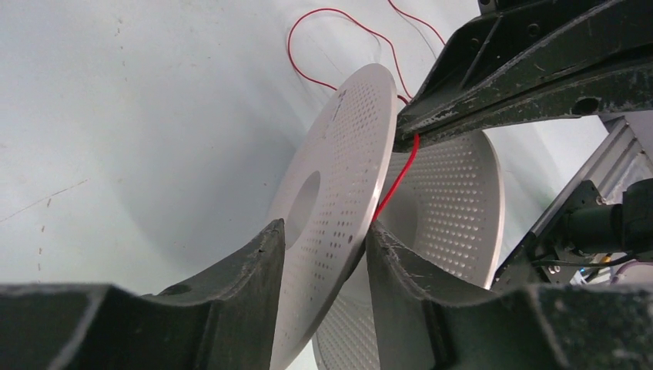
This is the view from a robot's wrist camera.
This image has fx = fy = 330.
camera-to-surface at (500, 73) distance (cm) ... 13.6
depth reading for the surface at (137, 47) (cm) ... 29.2
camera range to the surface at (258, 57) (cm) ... 33.9
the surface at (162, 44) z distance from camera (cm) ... 30.2
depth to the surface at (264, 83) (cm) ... 33.5
